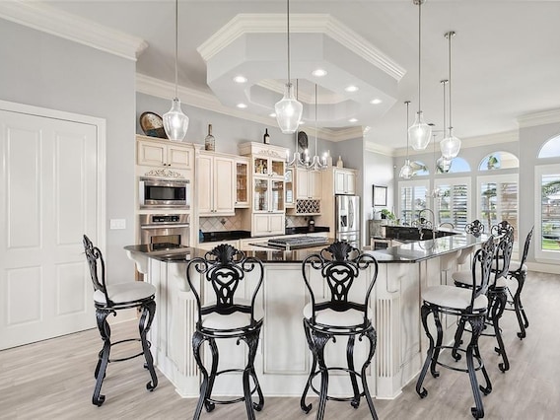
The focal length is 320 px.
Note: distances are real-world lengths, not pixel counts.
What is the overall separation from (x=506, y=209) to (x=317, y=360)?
8221mm

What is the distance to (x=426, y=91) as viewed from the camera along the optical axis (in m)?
5.09

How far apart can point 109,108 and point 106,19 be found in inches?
35.8

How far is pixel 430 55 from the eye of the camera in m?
3.92

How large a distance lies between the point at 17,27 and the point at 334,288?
3.86m

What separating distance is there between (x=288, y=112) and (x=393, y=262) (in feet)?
4.56

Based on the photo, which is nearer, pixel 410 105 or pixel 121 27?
pixel 121 27

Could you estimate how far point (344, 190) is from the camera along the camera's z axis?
7207 millimetres

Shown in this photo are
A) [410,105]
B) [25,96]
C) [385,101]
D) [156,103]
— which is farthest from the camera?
[410,105]

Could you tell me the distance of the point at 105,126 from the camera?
12.1ft

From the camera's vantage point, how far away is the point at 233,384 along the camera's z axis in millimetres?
2353

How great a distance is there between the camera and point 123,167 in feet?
12.7

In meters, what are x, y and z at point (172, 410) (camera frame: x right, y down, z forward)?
(-0.72, 1.35, 2.19)

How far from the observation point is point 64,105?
3.45 metres

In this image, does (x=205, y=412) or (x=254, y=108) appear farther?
(x=254, y=108)

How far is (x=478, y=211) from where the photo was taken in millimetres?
8445

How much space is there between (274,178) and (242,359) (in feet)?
13.2

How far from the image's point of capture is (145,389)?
244 cm

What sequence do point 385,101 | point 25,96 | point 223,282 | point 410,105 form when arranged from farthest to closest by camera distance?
point 410,105, point 385,101, point 25,96, point 223,282

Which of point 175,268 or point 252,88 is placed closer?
point 175,268

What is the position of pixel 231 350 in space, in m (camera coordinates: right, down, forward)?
(-0.36, 1.03, 2.37)

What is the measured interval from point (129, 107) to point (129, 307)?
255 centimetres

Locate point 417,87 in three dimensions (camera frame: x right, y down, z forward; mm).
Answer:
(2140, -1907, 4913)
